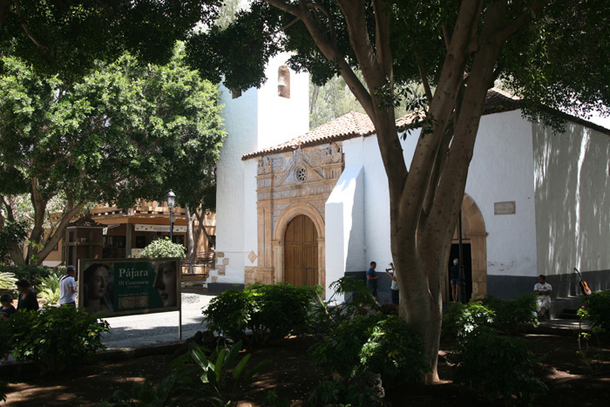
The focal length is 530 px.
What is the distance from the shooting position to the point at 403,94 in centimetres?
614

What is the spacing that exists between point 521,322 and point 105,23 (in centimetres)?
883

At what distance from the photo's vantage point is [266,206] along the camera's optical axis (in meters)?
18.9

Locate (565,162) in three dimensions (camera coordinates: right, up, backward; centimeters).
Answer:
(658, 104, -1338)

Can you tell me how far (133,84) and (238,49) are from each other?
32.6 ft

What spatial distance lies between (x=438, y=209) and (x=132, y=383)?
414 cm

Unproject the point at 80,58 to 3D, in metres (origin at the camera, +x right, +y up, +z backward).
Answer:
(-4.12, 2.65, -9.70)

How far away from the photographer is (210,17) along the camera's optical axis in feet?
31.9

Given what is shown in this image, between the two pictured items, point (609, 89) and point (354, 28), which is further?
point (609, 89)

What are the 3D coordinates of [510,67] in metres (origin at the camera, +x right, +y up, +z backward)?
(3.44, 2.28, -8.87)

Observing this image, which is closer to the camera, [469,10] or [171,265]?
[469,10]

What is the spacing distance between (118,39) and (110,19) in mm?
368

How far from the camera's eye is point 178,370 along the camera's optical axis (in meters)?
4.99

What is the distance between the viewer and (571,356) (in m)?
7.20

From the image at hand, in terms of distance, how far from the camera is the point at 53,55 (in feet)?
30.3

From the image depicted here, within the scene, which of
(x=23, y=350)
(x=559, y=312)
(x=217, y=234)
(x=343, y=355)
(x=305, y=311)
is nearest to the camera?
(x=343, y=355)

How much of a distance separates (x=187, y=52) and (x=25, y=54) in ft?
9.39

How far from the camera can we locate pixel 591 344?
830cm

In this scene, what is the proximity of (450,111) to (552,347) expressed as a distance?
14.7ft

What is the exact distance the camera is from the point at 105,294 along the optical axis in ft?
26.2

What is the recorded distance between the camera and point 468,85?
5.85 meters

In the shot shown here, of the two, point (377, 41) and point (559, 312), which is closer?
point (377, 41)

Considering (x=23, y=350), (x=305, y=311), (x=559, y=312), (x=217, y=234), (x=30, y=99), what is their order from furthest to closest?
1. (x=217, y=234)
2. (x=30, y=99)
3. (x=559, y=312)
4. (x=305, y=311)
5. (x=23, y=350)
